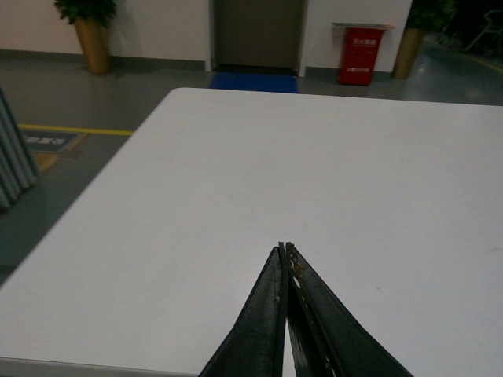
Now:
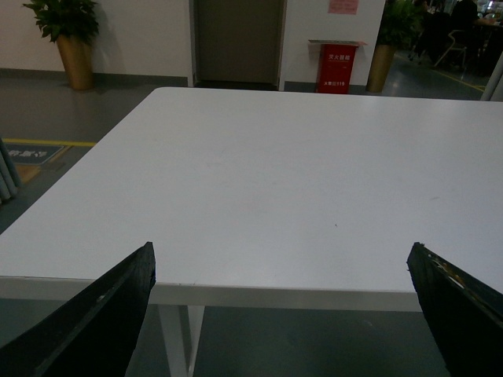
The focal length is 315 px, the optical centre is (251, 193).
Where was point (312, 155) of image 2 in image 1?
[345, 184]
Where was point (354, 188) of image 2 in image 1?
[396, 232]
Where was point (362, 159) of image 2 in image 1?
[402, 189]
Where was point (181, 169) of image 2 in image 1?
[201, 200]
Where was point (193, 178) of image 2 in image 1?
[214, 214]
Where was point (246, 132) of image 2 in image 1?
[271, 149]
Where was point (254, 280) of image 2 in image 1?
out of view
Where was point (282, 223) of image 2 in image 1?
hidden
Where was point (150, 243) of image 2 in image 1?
on the gripper
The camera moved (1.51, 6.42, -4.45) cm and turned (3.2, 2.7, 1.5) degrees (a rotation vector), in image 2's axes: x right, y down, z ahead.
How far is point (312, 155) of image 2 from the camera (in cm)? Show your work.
Same point in image 1: (345, 184)
Lens distortion: small
Without the rotation = (345, 184) rotated by (-3.2, -2.7, -1.5) degrees = (329, 199)
Parallax in y = 199 - 155 = 44 px
Pixels from centre = 199 - 193 = 6 px
Depth = (focal length * move down - pixels from centre * move ahead) / parallax = (315 * 6.42 - 6 * (-4.45)) / 44 = (2022.3 - (-26.7)) / 44 = 2049 / 44 = 46.6 cm
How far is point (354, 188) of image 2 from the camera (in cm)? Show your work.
Same point in image 1: (396, 232)
Lens distortion: small
Without the rotation = (396, 232) rotated by (-3.2, -2.7, -1.5) degrees = (381, 245)
Parallax in y = 245 - 188 = 57 px
Pixels from centre = 245 - 193 = 52 px
Depth = (focal length * move down - pixels from centre * move ahead) / parallax = (315 * 6.42 - 52 * (-4.45)) / 57 = (2022.3 - (-231.4)) / 57 = 2253.7 / 57 = 39.5 cm
